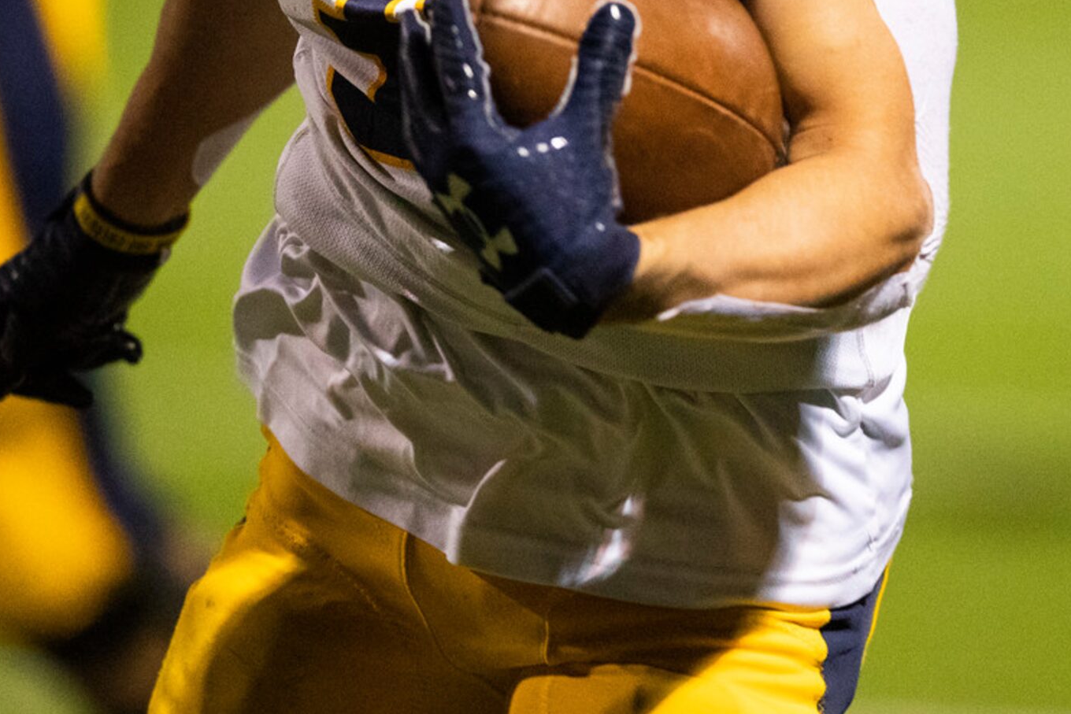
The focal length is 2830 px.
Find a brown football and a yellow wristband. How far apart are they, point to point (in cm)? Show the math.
Brown football: pixel (674, 72), depth ≈ 145.3 cm
Yellow wristband: pixel (122, 234), depth ≈ 193.7 cm
Difference across the image ≈ 36.2 cm
Depth difference = 193.7 - 145.3 = 48.4 cm
Distance = √(difference across the image² + depth difference²) = √(36.2² + 48.4²) = 60.4 cm
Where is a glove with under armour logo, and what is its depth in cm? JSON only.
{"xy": [524, 170], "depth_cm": 137.3}
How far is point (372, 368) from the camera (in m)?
1.729
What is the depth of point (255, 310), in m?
1.848
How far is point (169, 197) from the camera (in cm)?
193.9
